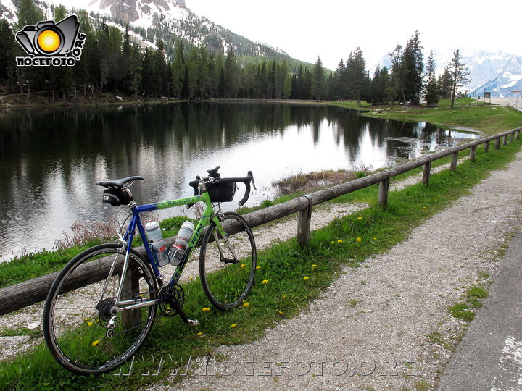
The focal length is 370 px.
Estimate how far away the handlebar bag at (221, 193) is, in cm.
400.4
